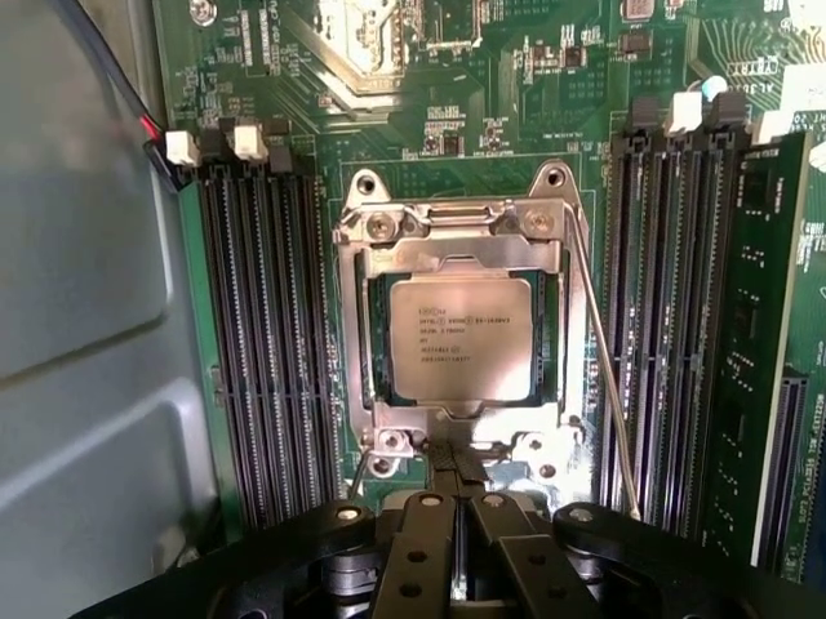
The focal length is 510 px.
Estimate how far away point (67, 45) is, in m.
0.123
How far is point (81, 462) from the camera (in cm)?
12.9
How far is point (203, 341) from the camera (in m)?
0.174
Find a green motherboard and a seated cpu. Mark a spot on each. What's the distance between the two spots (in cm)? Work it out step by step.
Green motherboard: at (518, 105), depth ≈ 14.6 cm
Seated cpu: at (461, 337), depth ≈ 15.5 cm
Offset in the image plane ≈ 6.9 cm
Depth offset = 15.5 - 14.6 = 0.9 cm
Straight-line distance = √(offset in the image plane² + depth offset²) = √(6.9² + 0.9²) = 7.0 cm
